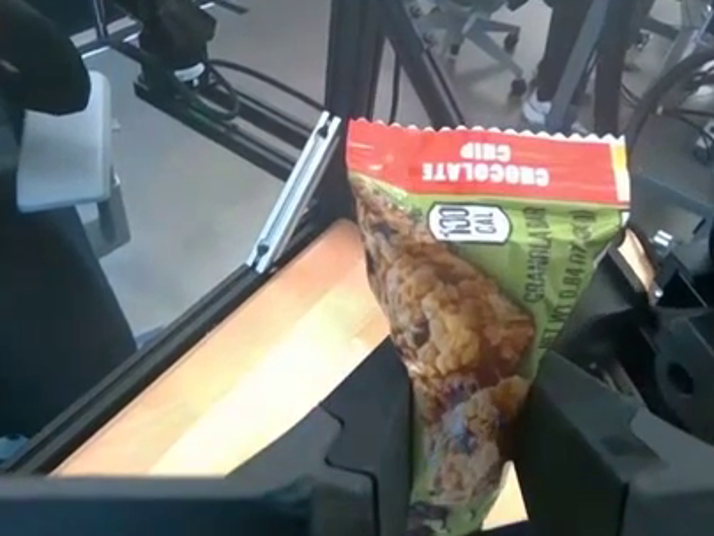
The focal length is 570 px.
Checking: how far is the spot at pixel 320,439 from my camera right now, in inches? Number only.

2.6

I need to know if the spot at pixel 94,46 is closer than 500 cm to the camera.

yes

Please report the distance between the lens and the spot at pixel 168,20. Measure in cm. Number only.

59.6

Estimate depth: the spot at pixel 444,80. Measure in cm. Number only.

44.1

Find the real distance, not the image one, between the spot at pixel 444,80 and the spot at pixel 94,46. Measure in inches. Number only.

88.2

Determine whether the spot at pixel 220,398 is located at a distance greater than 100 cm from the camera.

no

